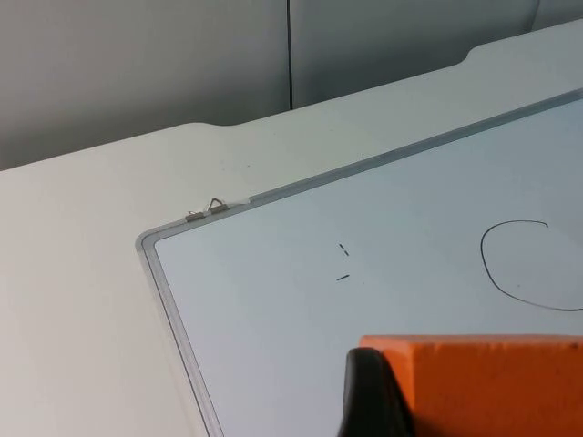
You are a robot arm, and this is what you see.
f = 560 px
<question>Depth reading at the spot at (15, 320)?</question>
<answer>19.9 inches</answer>
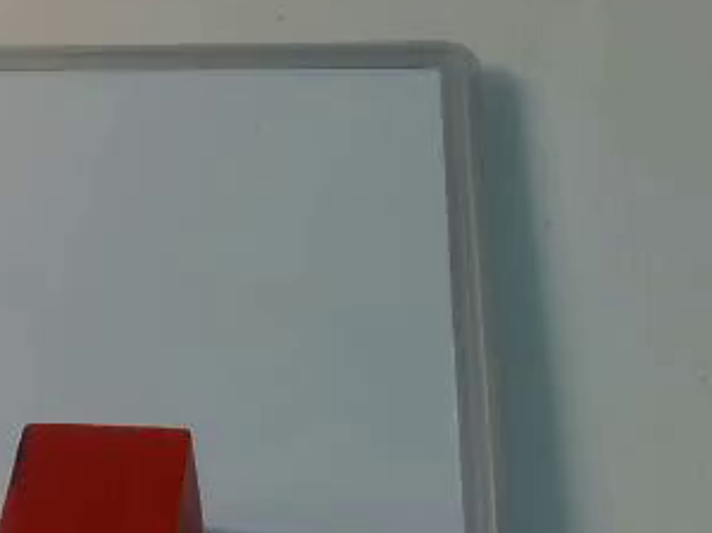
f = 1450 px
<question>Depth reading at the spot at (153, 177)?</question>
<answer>22.8 inches</answer>
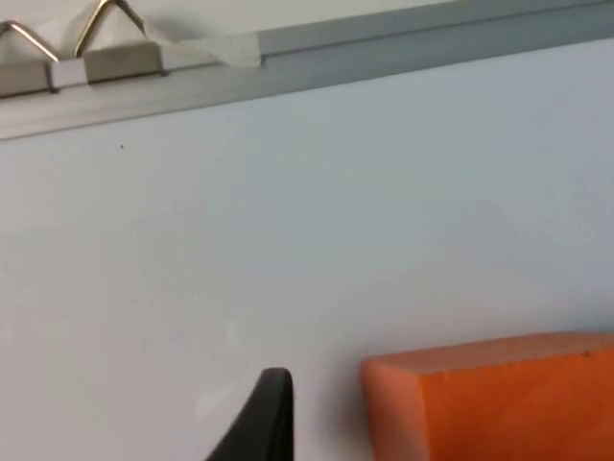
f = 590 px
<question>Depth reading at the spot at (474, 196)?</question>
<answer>6.6 inches</answer>
